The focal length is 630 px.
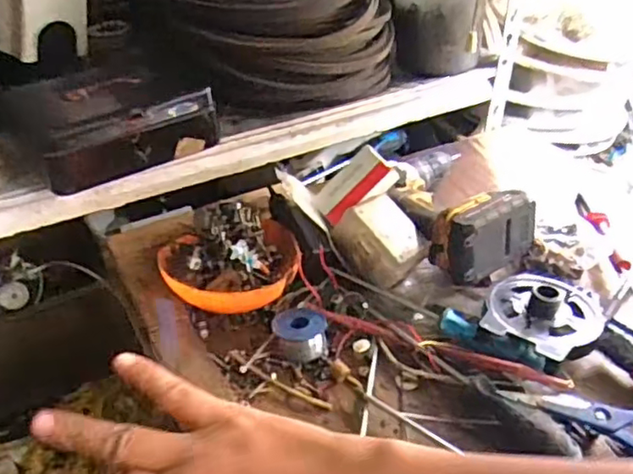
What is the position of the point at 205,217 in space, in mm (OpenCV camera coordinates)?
(-116, -20, 671)

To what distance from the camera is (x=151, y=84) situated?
2.503 ft

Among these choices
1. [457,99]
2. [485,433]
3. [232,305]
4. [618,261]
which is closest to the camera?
[485,433]

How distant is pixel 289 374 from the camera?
0.627m

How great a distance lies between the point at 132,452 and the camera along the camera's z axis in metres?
0.304

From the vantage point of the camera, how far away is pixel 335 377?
0.621m

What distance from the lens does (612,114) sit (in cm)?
113.7

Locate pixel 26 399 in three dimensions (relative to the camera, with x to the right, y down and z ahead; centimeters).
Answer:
(-36.9, 20.7, 83.0)

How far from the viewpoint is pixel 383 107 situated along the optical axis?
86.0 cm

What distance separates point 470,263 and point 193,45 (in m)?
0.402

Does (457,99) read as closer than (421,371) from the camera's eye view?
No

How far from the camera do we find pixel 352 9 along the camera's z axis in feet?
2.516

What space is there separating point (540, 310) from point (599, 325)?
0.193 feet

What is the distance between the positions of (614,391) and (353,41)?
1.639 feet

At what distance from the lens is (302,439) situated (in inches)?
11.60

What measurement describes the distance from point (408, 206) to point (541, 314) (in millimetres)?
190

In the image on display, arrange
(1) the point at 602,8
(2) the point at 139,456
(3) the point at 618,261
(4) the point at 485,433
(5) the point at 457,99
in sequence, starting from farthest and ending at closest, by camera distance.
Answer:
(1) the point at 602,8 → (5) the point at 457,99 → (3) the point at 618,261 → (4) the point at 485,433 → (2) the point at 139,456

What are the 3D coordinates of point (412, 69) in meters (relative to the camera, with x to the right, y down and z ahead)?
(0.141, -0.246, 0.923)

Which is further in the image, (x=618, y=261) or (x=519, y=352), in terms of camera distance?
(x=618, y=261)

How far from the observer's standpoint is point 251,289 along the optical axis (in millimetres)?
647

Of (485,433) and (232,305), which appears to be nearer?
(485,433)

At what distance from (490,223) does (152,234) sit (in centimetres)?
37.2

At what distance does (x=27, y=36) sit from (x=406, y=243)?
1.718ft
